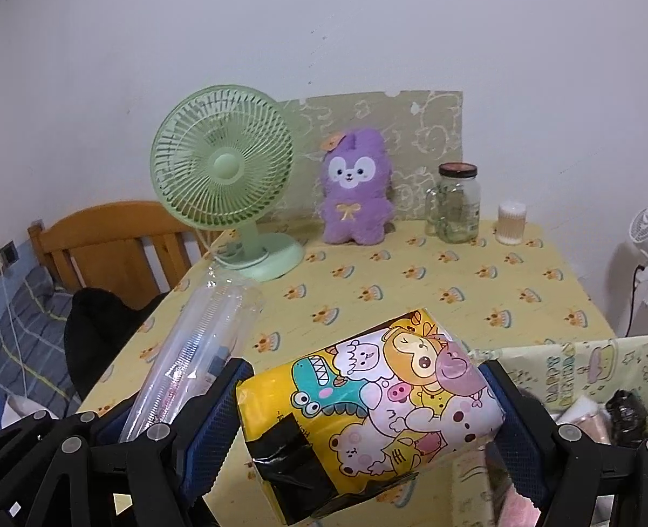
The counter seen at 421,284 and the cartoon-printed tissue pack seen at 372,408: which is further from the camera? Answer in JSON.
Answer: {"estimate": "counter"}
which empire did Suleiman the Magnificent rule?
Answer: The Ottoman Empire
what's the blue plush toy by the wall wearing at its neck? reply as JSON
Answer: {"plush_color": "purple", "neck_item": "yellow bow", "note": "the plush is purple, not blue"}
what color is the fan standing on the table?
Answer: The fan is light green.
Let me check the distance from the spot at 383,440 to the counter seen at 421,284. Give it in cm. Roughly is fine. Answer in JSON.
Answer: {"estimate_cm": 42}
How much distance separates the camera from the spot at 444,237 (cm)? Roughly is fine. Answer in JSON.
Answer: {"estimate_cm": 59}
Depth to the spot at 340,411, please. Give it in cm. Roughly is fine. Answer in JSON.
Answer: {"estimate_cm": 9}
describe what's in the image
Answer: A gripper holds a cartoon-printed pack in front of a table with a patterned yellow cloth, where a fan, a plush toy, a glass jar and a clear plastic package sit near a wall.
